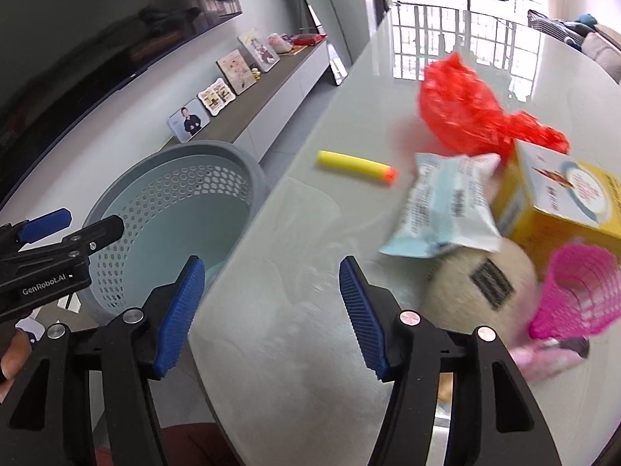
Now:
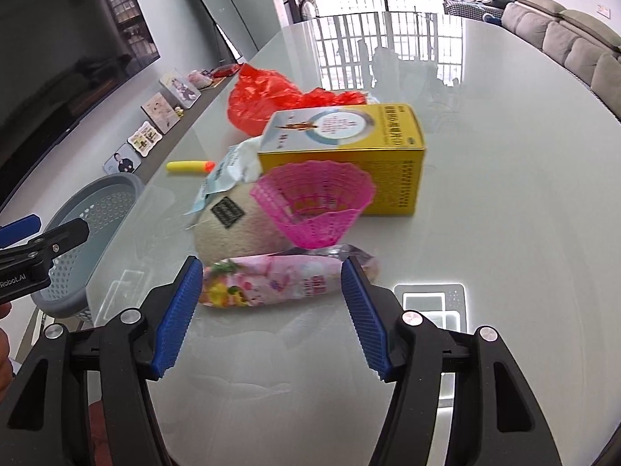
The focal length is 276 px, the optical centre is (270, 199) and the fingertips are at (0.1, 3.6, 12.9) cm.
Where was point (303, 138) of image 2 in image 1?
[570, 202]
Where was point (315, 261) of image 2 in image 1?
[564, 356]
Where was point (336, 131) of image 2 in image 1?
[589, 200]
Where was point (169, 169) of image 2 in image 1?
[322, 162]
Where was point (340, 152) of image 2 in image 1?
[599, 233]
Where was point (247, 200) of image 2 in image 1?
[517, 273]
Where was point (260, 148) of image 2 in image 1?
[536, 202]
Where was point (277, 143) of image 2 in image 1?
[549, 200]
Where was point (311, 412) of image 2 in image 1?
out of view
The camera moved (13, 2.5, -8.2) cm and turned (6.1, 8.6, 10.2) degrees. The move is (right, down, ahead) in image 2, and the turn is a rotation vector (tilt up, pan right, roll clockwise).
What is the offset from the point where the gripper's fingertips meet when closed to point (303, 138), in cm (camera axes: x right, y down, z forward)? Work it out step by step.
In image 1: (570, 202)
Lens distortion: too large to triangulate
Depth ≈ 19.0 cm
Right of the camera = (x - centre x) × depth / focal length = (303 - 270) × 19.0 / 276 = 2.3 cm
Down from the camera = (y - centre y) × depth / focal length = (138 - 199) × 19.0 / 276 = -4.2 cm
From the fingertips = (right, down, depth) - fingertips = (2.3, -4.2, 19.0) - (0.1, 3.6, 12.9) = (2.2, -7.8, 6.1) cm
Between the fingers? no
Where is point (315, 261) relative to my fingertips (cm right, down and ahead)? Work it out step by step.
In image 1: (564, 356)
Lens distortion: too large to triangulate
Depth ≈ 15.5 cm
Right of the camera = (x - centre x) × depth / focal length = (315 - 270) × 15.5 / 276 = 2.5 cm
Down from the camera = (y - centre y) × depth / focal length = (261 - 199) × 15.5 / 276 = 3.5 cm
From the fingertips = (right, down, depth) - fingertips = (2.5, 3.5, 15.5) - (0.1, 3.6, 12.9) = (2.4, -0.1, 2.6) cm
Between the fingers? no
